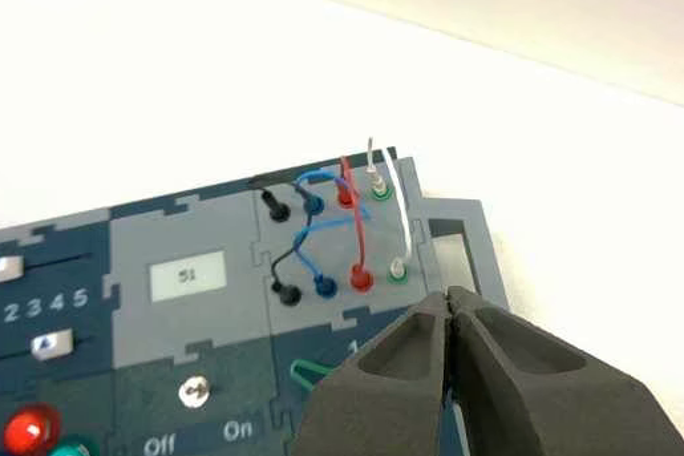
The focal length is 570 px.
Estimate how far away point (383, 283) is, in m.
0.354
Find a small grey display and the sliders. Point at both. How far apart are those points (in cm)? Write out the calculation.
Small grey display: pixel (187, 278), depth ~ 36.3 cm
Sliders: pixel (52, 346), depth ~ 33.8 cm
Difference across the image ~ 8.2 cm
Depth difference = 36.3 - 33.8 = 2.5 cm
Total distance = sqrt(difference across the image**2 + depth difference**2) = sqrt(8.2**2 + 2.5**2) = 8.6 cm
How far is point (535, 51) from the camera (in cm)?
49.0
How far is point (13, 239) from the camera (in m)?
0.376
